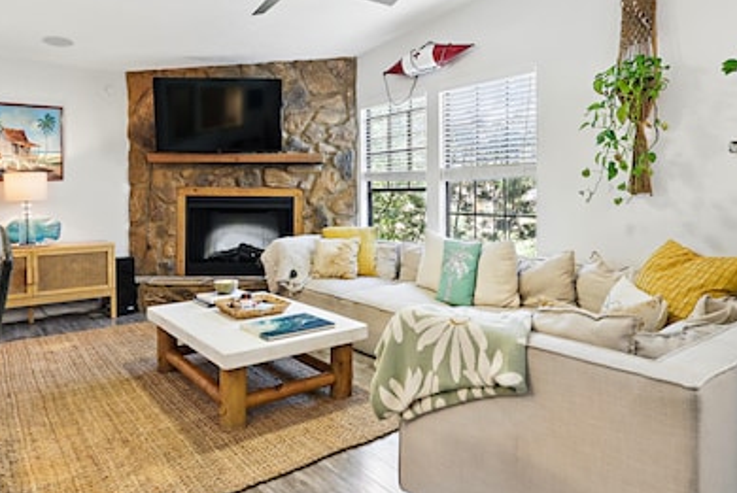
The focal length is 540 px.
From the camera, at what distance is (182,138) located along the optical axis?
500cm

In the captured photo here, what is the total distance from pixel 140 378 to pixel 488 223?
2.80 metres

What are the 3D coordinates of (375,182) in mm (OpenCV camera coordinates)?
(56, -663, 5350)

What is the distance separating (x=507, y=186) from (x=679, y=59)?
4.74ft

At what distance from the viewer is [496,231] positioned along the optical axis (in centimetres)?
439

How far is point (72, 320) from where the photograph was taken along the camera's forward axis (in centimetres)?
471

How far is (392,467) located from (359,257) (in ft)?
7.86

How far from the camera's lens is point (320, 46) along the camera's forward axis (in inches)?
193

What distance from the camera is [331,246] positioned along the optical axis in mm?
4504

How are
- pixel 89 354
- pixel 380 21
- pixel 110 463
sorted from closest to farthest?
pixel 110 463, pixel 89 354, pixel 380 21

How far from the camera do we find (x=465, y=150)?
449 centimetres

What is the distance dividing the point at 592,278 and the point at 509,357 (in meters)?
1.97

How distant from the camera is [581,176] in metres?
3.71

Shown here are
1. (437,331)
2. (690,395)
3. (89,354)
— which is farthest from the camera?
(89,354)

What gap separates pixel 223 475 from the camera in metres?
2.22

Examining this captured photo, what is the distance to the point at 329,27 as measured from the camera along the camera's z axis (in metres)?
4.41

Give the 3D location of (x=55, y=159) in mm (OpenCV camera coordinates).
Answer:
(-2967, -830, 4838)

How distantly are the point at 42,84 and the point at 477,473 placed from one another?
5002 millimetres

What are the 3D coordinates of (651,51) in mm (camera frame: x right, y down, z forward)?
(1706, -1193, 3263)

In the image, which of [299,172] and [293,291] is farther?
[299,172]

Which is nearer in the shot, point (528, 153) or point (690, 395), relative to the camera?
point (690, 395)

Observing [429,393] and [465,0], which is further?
[465,0]

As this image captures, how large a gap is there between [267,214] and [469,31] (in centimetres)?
259
